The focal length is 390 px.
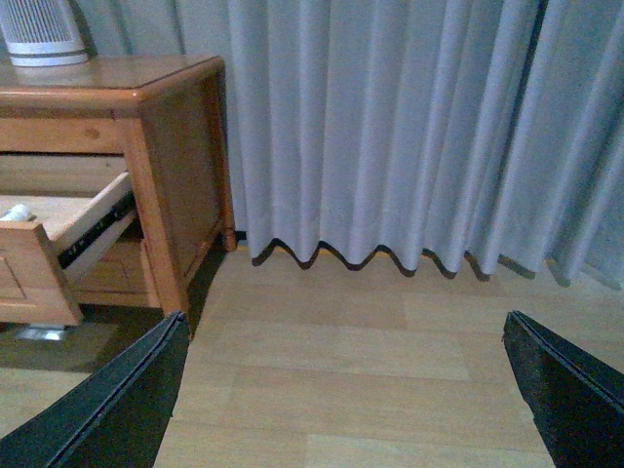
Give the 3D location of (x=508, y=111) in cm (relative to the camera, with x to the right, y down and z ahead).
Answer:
(40.0, -25.9, 78.6)

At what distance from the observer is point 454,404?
0.695 m

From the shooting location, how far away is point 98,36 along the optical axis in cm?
83.3

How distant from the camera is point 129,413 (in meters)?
0.074

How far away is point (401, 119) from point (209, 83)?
0.412m

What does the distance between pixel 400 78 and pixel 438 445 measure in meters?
0.685

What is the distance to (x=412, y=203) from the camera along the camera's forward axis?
0.905 m

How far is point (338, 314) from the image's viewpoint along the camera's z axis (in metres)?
0.902

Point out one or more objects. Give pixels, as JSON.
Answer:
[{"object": "nightstand", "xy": [167, 108]}]

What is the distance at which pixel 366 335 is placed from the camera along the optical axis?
84.3cm

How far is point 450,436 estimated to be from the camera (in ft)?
2.107

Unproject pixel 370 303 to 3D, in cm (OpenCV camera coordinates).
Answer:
(13.9, 15.7, 93.5)

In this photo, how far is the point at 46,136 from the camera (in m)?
0.541

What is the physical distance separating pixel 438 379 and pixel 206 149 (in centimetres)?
66.3

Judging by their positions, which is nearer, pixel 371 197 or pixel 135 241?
pixel 135 241

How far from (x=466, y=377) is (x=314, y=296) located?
1.255ft

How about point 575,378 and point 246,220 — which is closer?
point 575,378
